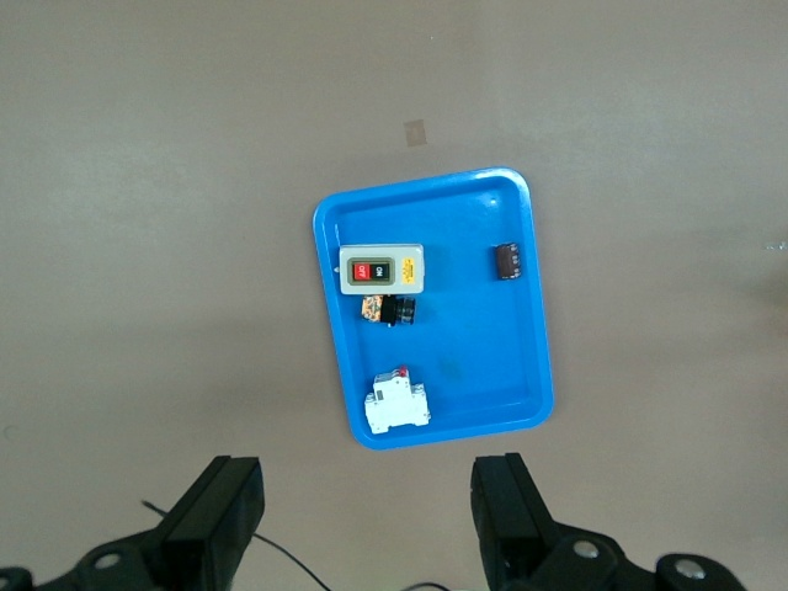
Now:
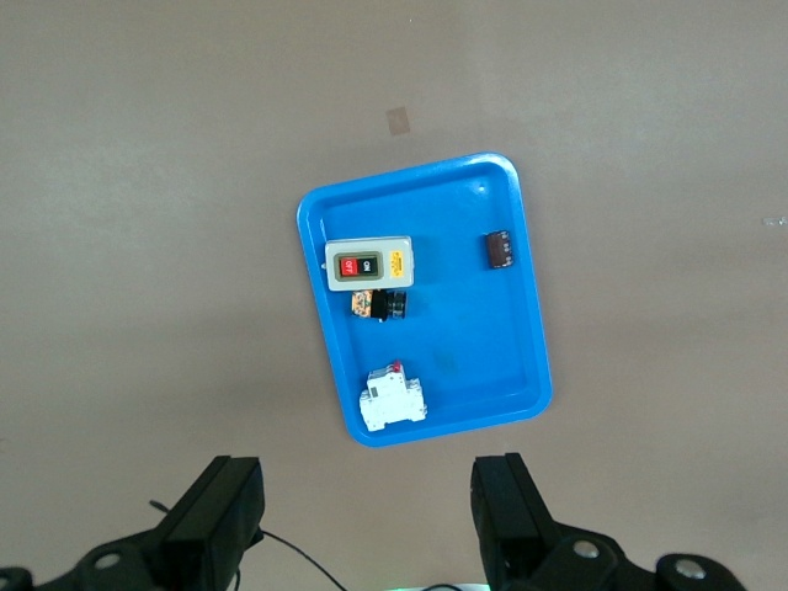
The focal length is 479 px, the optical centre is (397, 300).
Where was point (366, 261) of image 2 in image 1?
[378, 267]
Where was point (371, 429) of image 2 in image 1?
[375, 431]
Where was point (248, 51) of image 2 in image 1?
[273, 59]
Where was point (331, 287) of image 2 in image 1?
[343, 290]
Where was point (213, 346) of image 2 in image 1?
[224, 344]
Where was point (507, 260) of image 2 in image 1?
[515, 272]
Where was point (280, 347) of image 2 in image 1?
[289, 348]
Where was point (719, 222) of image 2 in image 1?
[722, 244]
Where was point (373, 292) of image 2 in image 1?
[383, 297]
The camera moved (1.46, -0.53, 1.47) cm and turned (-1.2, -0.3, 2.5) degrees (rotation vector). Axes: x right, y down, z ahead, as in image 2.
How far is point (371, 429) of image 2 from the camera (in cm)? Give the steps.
In image 1: (375, 431)
Lens distortion: small
With the camera's turn undone = (375, 431) rotated by (1.2, 0.3, -2.5) degrees = (383, 421)
Parallax in x = 383 - 371 = 12 px
Pixels from centre = 383 - 397 = -14 px
Depth = (focal length * move right - pixels from centre * move ahead) / parallax = (479 * 1.46 - (-14) * 1.47) / 12 = (699.34 - (-20.58)) / 12 = 719.92 / 12 = 60.0 cm
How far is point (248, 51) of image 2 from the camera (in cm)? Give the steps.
In image 1: (273, 59)
Lens distortion: small
With the camera's turn undone = (273, 59) rotated by (1.2, 0.3, -2.5) degrees = (264, 52)
Parallax in x = 264 - 248 = 16 px
Pixels from centre = 264 - 397 = -133 px
Depth = (focal length * move right - pixels from centre * move ahead) / parallax = (479 * 1.46 - (-133) * 1.47) / 16 = (699.34 - (-195.51)) / 16 = 894.85 / 16 = 55.9 cm
